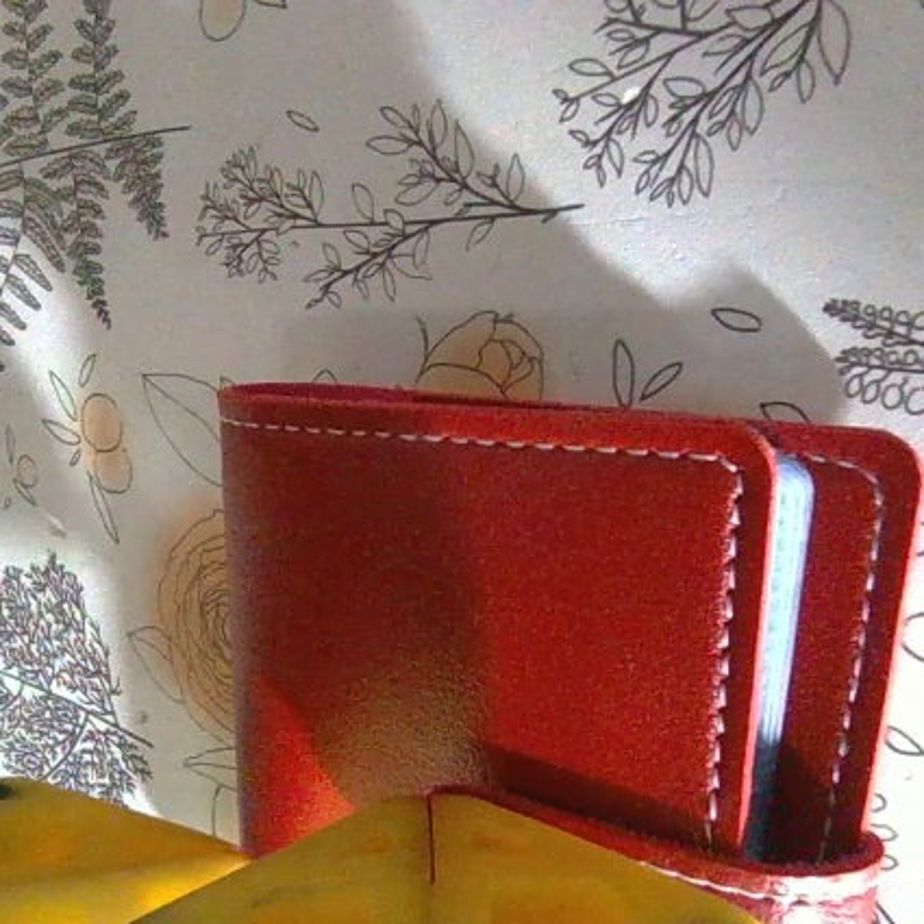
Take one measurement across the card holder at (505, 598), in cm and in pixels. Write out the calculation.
Physical size ≈ 7.4 cm
Edges: (235, 659), (882, 724)
Apparent size = √((882 − 235)² + (724 − 659)²) = 650 px
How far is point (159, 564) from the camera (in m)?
0.144
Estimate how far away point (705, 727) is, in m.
0.079
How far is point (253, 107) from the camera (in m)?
0.117
